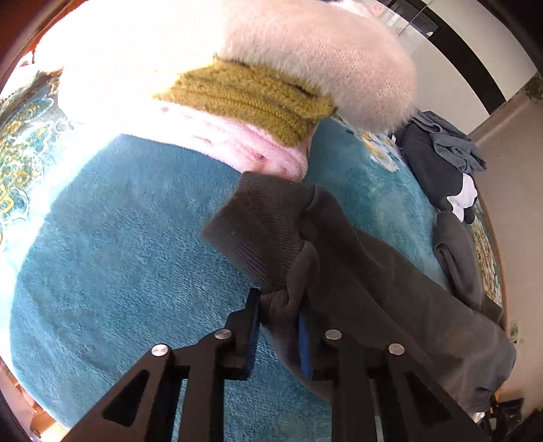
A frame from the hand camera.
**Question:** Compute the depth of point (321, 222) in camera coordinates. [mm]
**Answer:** It's roughly 154 millimeters from the lens.

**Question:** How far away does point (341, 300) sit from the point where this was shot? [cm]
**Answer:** Close to 14.4 centimeters.

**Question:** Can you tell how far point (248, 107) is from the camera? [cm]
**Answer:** That's 11.1 centimeters.

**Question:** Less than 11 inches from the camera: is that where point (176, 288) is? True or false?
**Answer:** true

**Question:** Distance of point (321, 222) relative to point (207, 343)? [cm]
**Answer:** I get 11.6 centimeters.

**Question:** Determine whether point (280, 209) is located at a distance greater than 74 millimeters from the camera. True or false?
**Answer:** true

